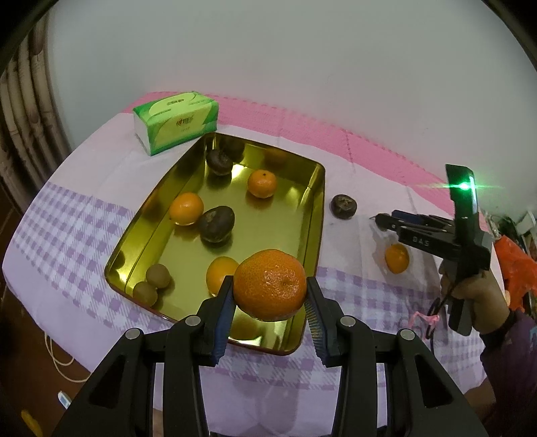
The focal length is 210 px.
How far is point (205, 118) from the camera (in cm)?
30.9
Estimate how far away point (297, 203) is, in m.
0.28
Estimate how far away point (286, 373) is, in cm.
16.1
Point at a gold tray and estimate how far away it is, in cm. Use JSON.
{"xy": [286, 222], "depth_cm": 26.1}
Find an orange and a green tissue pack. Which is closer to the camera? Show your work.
Orange: pixel (269, 281), depth ≈ 9.6 cm
Green tissue pack: pixel (168, 122), depth ≈ 26.2 cm
Depths: 9.6 < 26.2
Closer to the camera: orange
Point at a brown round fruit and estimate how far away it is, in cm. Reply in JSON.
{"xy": [157, 275], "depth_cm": 17.2}
